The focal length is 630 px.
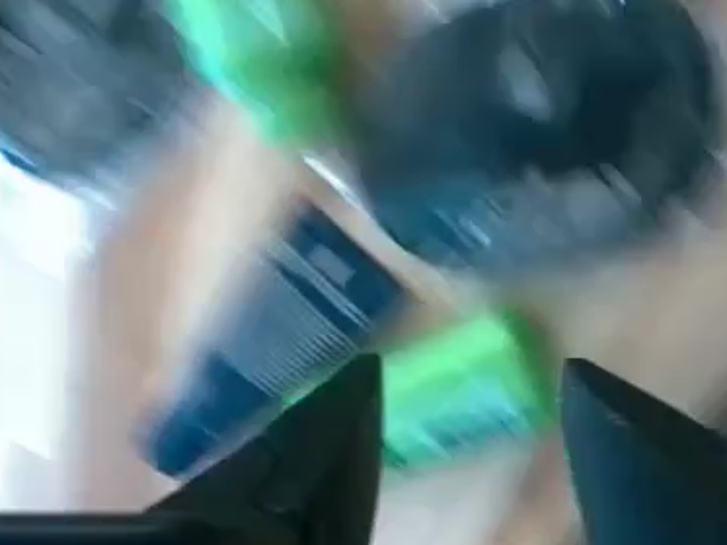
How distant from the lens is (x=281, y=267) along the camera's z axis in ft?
0.645

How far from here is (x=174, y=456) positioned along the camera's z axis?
0.723 ft

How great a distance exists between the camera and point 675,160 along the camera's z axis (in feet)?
0.514

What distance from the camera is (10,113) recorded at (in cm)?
22.3

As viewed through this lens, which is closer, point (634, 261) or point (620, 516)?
point (620, 516)

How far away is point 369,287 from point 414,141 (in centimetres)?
4.8

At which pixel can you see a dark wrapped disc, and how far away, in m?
(544,115), 0.162 m

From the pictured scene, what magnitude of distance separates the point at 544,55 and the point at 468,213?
4.6 cm

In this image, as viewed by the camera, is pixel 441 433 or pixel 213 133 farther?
pixel 213 133

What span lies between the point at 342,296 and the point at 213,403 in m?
0.057

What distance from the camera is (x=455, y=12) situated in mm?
166

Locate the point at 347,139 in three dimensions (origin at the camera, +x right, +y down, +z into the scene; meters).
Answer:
(-0.004, -0.038, 0.181)

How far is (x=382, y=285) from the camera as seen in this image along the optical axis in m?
0.198

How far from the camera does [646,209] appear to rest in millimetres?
163

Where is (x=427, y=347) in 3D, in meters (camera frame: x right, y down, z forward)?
(0.019, 0.022, 0.186)

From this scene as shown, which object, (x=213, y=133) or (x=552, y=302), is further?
(x=213, y=133)

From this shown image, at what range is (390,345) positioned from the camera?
204mm

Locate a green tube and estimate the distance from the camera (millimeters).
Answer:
[457, 388], 178 millimeters
